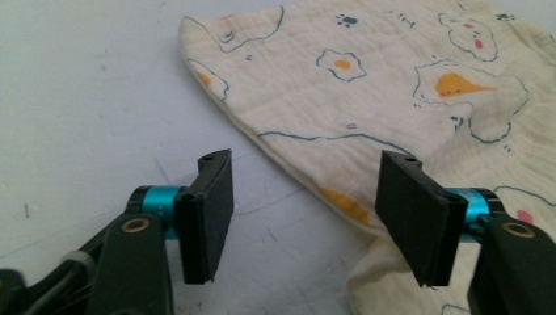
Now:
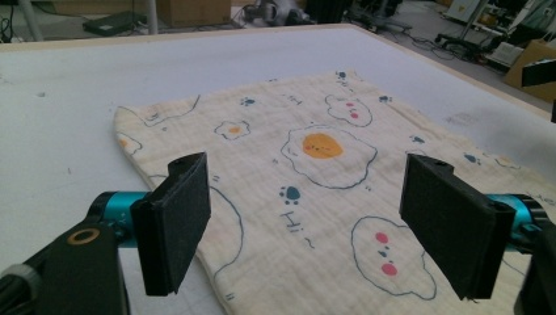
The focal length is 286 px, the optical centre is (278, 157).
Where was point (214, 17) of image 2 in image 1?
out of view
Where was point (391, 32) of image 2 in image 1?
out of view
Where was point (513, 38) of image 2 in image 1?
out of view
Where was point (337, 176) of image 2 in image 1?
hidden
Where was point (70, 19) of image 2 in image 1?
out of view
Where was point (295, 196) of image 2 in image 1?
hidden
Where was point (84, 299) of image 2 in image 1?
on the gripper
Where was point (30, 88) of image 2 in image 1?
out of view
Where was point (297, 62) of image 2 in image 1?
out of view
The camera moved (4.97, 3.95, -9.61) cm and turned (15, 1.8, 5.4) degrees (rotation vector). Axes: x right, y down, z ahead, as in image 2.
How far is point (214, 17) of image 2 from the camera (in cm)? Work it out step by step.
In image 1: out of view, so can't triangulate
Depth ≈ 229.2 cm
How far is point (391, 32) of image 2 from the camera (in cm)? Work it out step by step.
In image 1: out of view, so can't triangulate
Depth ≈ 316.8 cm
